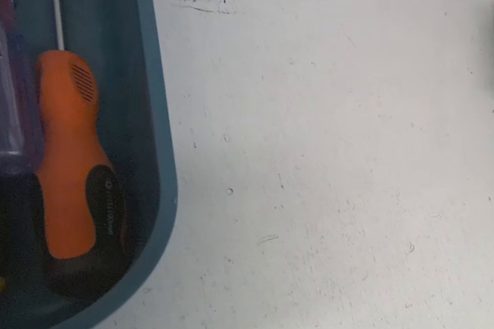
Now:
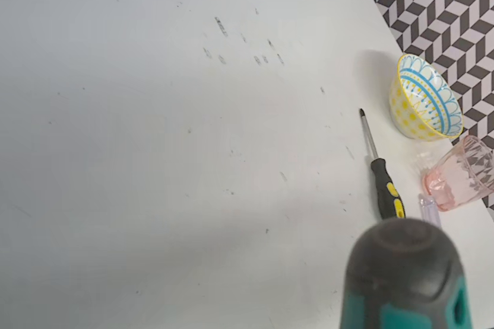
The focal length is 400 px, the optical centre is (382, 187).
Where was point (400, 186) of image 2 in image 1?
out of view
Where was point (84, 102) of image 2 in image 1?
out of view
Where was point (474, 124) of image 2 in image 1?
out of view
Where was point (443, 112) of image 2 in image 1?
out of view
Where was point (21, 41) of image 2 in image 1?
out of view
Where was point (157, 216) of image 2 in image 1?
[422, 70]
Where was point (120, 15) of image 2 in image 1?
out of view
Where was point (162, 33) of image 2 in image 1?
out of view
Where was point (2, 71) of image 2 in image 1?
out of view
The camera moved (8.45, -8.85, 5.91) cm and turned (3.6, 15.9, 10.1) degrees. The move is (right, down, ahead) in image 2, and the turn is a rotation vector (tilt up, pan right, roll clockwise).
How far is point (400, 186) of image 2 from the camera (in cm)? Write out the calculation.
Same point in image 1: out of view, so can't triangulate
Depth ≈ 50.2 cm
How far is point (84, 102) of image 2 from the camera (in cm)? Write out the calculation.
Same point in image 1: out of view, so can't triangulate
Depth ≈ 28.3 cm
